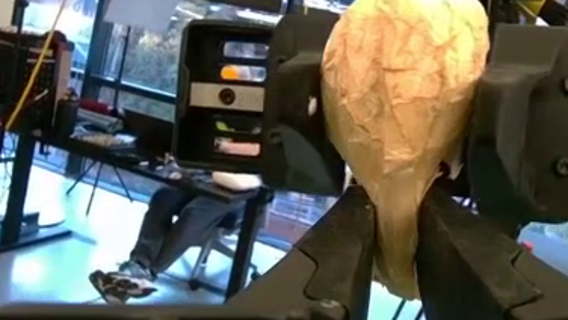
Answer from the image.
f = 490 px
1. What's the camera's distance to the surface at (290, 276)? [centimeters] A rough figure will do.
I'd say 7 centimeters.
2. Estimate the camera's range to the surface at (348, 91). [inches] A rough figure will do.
Close to 4 inches.
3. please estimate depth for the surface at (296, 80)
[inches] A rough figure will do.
5 inches from the camera.
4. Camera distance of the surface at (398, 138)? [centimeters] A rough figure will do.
Around 10 centimeters.
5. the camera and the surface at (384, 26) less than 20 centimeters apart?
yep
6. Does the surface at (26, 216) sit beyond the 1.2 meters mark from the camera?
yep
